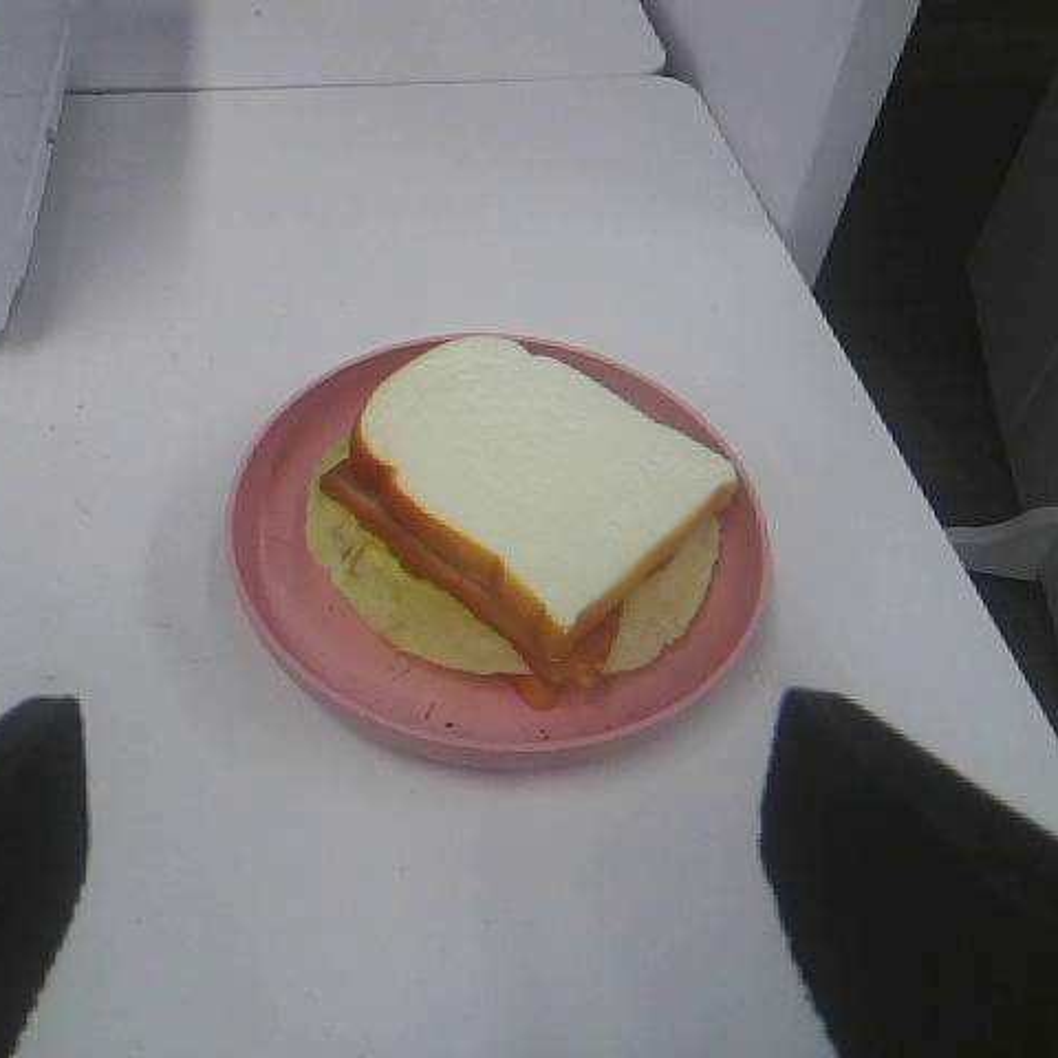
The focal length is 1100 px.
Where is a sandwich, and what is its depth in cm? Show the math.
Location: (512, 486)
Edges: (366, 403), (638, 587)
Apparent span = √((638 − 366)² + (587 − 403)²) = 328 px
Real span ≈ 12.8 cm
Depth = focal length × real span ÷ apparent span = 1100 × 12.8 ÷ 328 = 42.9 cm
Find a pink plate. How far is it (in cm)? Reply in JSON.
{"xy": [439, 715], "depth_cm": 39.5}
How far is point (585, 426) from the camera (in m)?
0.429
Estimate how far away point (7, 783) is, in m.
0.097
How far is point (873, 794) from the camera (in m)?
0.096
